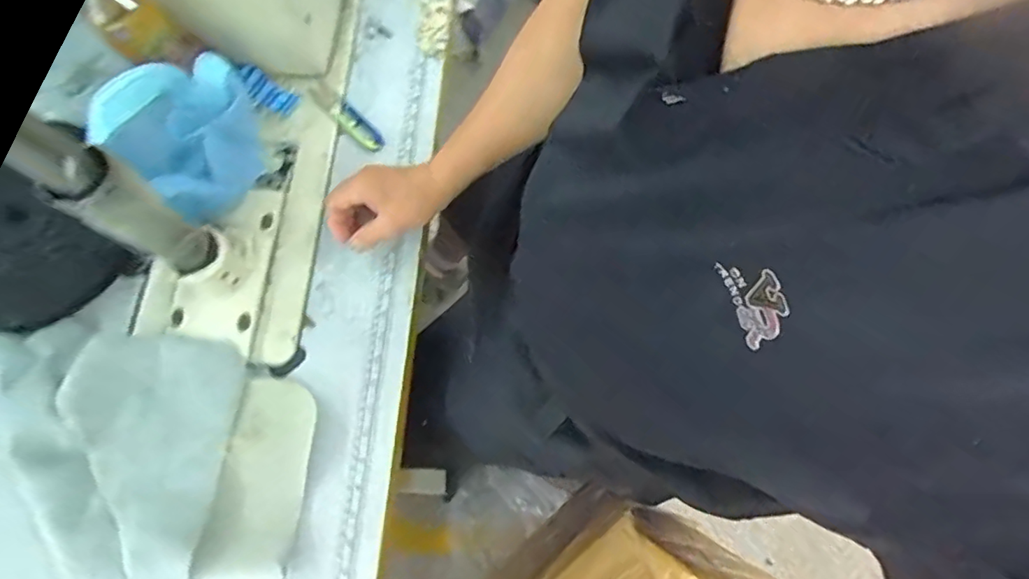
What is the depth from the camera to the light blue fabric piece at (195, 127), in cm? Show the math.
Edge pixels: (124, 71), (240, 203)
Real span parallel to the image plane ≈ 18.4 cm
Span in the image = √((240 - 124)² + (203 - 71)²) = 176 px
Focal length ≈ 540 px
Depth = focal length · real span / span in the image = 540 · 18.4 / 176 = 56.5 cm
